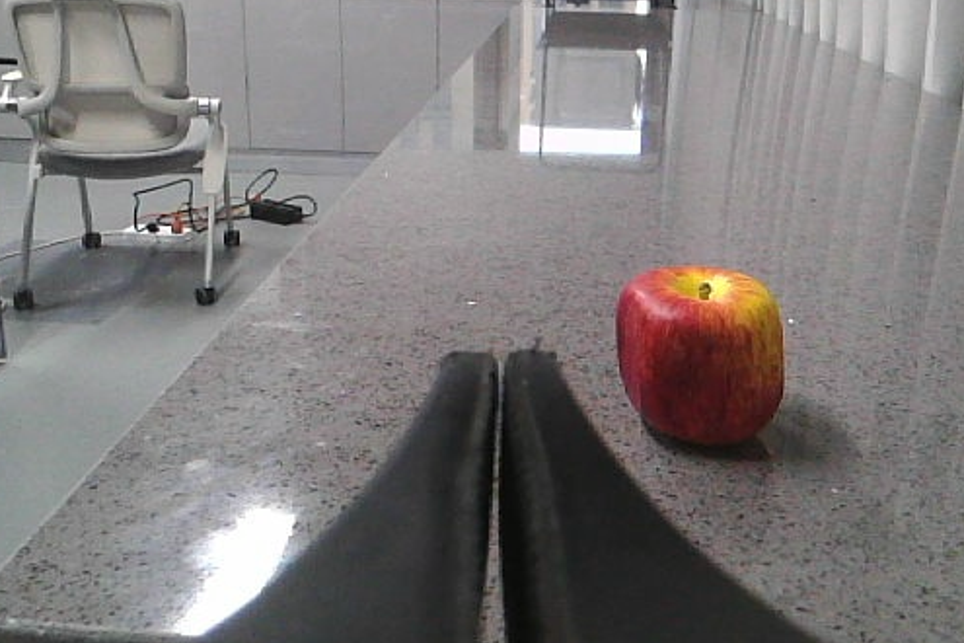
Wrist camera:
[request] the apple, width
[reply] ~2.6 inches
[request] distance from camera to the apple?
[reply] ~14.7 inches
